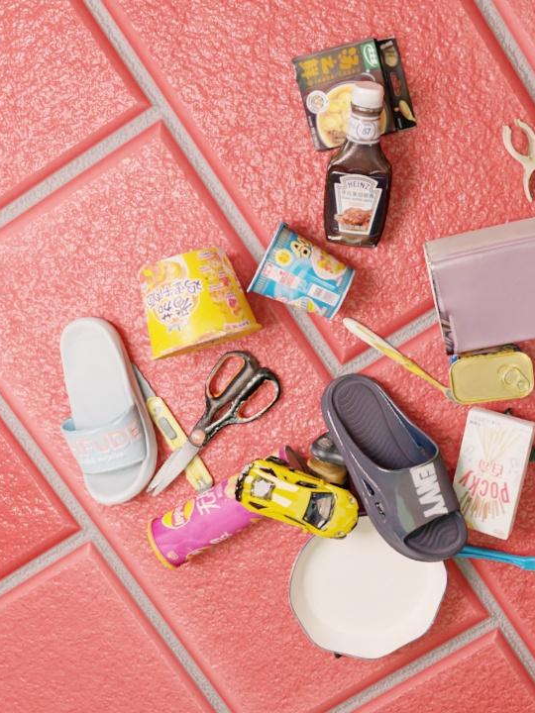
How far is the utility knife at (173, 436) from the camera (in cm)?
119.4
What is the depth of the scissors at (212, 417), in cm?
118.0
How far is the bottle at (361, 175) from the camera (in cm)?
108.2
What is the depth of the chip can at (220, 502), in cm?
117.9
